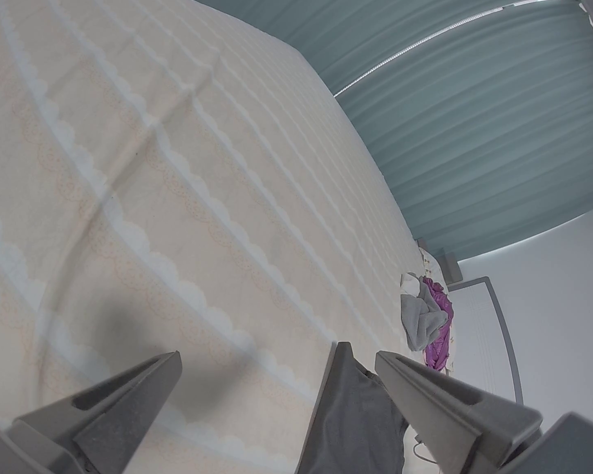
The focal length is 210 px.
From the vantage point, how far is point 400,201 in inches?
63.54

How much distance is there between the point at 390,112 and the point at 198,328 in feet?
5.35

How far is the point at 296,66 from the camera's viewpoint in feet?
2.40

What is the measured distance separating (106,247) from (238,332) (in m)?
0.11

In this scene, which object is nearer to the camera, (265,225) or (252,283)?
(252,283)

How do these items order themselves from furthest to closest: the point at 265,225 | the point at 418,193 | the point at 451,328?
1. the point at 418,193
2. the point at 451,328
3. the point at 265,225

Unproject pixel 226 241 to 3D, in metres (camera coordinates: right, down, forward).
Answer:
(-0.061, 0.003, 0.181)

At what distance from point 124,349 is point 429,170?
1.79 m

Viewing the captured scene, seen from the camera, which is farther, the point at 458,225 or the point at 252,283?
the point at 458,225

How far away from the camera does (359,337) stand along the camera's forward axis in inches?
12.01

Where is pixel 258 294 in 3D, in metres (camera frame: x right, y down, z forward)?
(-0.034, 0.053, 0.187)

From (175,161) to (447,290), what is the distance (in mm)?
1844

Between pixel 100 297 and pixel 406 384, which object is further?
pixel 100 297

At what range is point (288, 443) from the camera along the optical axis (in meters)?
0.14

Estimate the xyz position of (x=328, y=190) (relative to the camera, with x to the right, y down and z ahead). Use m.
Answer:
(0.062, -0.089, 0.407)

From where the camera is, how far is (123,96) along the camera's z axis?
13.9 cm

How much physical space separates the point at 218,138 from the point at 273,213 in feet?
0.35

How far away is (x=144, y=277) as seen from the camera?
116 mm

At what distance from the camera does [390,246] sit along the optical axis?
68.7 centimetres

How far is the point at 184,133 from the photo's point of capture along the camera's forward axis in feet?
0.60

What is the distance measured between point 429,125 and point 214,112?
1.55 metres

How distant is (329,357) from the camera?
233 millimetres

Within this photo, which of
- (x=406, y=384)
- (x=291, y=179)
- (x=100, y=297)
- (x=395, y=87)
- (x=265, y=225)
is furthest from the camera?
(x=395, y=87)
